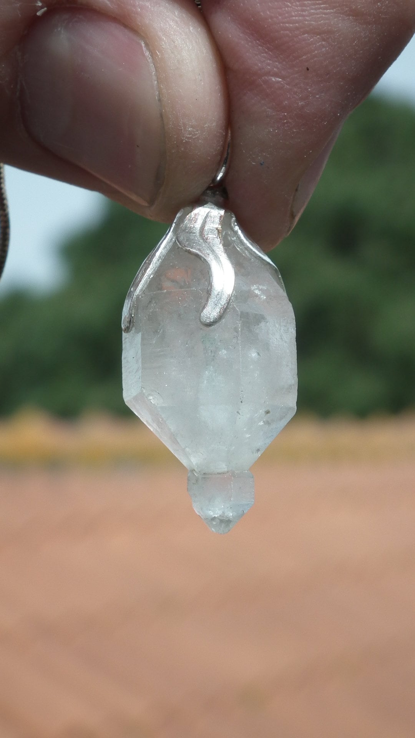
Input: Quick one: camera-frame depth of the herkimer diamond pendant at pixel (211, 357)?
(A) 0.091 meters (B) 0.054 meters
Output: A
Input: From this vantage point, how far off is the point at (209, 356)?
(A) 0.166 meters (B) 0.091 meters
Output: B
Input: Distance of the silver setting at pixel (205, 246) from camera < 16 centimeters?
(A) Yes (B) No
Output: A
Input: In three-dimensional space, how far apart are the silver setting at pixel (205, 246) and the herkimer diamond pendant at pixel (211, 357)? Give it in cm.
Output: 1.0 centimeters.
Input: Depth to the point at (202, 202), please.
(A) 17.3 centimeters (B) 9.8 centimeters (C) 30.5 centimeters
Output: B
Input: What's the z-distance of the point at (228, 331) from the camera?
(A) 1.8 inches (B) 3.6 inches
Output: B
